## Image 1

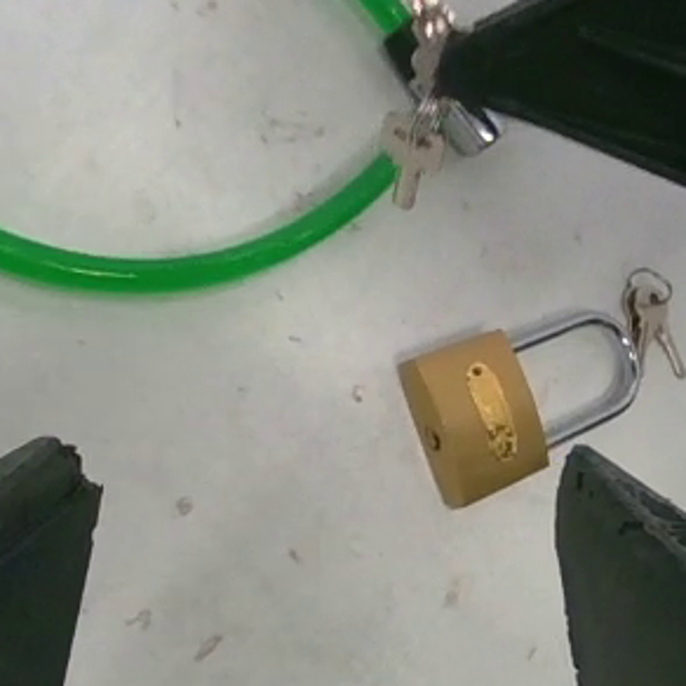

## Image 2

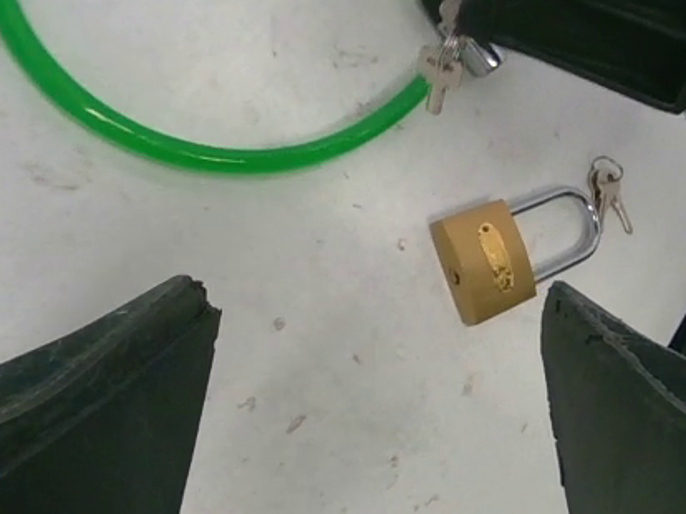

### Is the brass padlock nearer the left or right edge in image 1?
right

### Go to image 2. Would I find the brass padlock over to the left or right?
right

